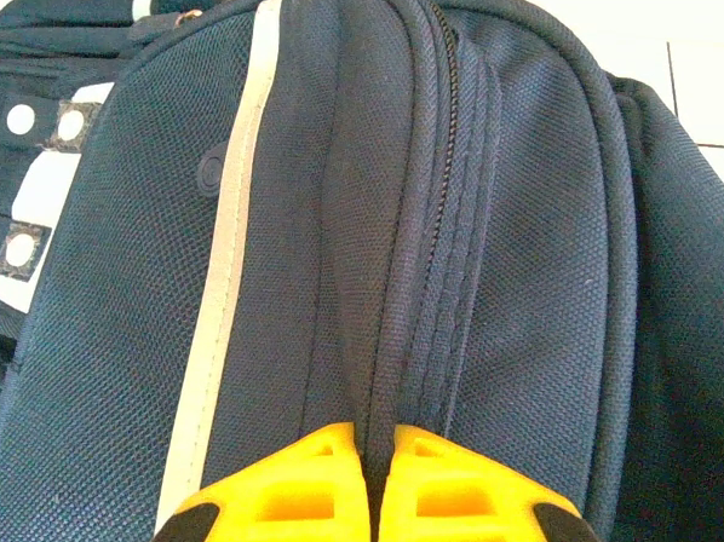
In camera coordinates, the spot at x=632, y=6 has a depth of 41.6 centimetres.
The spot at x=425, y=48 lies at roughly 9.7 centimetres from the camera.
The spot at x=363, y=259 appears at a camera distance of 9.1 centimetres.
Measured from the camera, the spot at x=183, y=428 is 10.8 centimetres away.
The camera is separated from the spot at x=288, y=185 by 11.3 centimetres.
From the look of it, the spot at x=328, y=374 is 10.3 centimetres from the camera.
The segment joining the spot at x=529, y=168 and the spot at x=288, y=185 has a length of 5.9 centimetres.
